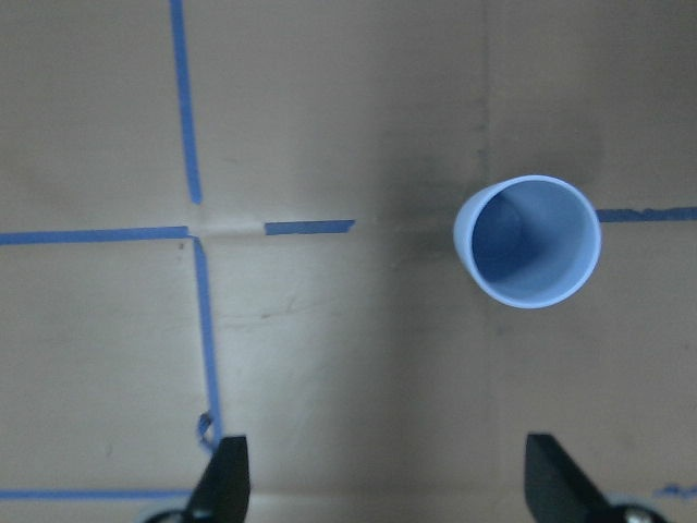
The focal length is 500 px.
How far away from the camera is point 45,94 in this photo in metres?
0.402

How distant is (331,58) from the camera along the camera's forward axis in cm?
38.6

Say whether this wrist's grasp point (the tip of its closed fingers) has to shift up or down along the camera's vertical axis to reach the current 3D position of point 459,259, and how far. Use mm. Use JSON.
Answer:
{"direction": "up", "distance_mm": 59}

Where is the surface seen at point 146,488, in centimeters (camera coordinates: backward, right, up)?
(-45.3, -18.6, -20.6)

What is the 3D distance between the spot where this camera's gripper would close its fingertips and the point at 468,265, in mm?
163

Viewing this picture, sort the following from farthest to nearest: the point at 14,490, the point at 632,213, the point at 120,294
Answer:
1. the point at 14,490
2. the point at 120,294
3. the point at 632,213

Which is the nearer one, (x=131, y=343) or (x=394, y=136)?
(x=394, y=136)

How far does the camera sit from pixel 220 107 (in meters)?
0.396

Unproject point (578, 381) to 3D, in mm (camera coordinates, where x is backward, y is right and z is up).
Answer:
(-415, 186, -100)

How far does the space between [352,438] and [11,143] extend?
14.76 inches

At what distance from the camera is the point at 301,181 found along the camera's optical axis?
0.402 meters

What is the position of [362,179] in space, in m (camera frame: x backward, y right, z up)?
(-0.399, 0.007, 0.065)

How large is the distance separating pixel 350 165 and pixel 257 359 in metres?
0.180

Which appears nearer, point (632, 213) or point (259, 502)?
point (632, 213)

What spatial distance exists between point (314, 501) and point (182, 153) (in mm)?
320

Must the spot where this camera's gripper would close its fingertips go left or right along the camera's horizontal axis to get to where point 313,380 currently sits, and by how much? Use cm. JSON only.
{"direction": "left", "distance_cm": 4.6}

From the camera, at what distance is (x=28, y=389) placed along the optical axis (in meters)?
0.444

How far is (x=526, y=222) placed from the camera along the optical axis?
0.387m

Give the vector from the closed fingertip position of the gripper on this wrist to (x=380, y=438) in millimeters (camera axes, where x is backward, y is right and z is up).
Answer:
(-272, 12, -94)

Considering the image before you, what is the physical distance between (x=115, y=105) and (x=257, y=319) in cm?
20.6

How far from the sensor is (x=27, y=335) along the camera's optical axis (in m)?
0.436

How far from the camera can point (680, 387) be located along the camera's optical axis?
0.412 m

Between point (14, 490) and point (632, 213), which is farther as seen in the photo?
point (14, 490)

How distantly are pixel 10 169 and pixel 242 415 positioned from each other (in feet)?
0.924

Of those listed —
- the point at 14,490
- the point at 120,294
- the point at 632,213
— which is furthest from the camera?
the point at 14,490

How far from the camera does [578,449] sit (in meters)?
0.425

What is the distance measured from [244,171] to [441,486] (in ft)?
1.034
